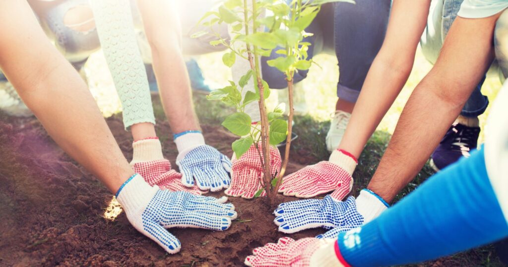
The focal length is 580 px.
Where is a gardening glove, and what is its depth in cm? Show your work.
Location: (171, 211)
Edges: (118, 201), (235, 218)
Size in pixels = √((235 - 118)² + (218 - 201)²) = 118 px
Physical size ≈ 23.1 cm
Distance = focal length · physical size / size in pixels = 580 · 23.1 / 118 = 113.5 cm
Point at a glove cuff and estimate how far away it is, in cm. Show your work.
Location: (135, 196)
Edges: (129, 220), (141, 175)
Size in pixels = √((141 - 129)² + (220 - 175)²) = 47 px
Physical size ≈ 9.0 cm
Distance = focal length · physical size / size in pixels = 580 · 9.0 / 47 = 111.1 cm
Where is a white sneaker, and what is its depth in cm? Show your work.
Location: (337, 129)
Edges: (329, 150), (344, 111)
Size in pixels = √((344 - 329)² + (150 - 111)²) = 42 px
Physical size ≈ 11.6 cm
Distance = focal length · physical size / size in pixels = 580 · 11.6 / 42 = 160.2 cm
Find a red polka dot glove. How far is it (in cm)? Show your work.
Location: (296, 253)
Edges: (245, 259), (343, 260)
Size in pixels = √((343 - 245)² + (260 - 259)²) = 98 px
Physical size ≈ 17.3 cm
Distance = focal length · physical size / size in pixels = 580 · 17.3 / 98 = 102.4 cm
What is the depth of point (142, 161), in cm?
127.5
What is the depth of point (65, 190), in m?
1.256
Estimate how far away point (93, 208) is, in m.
1.215
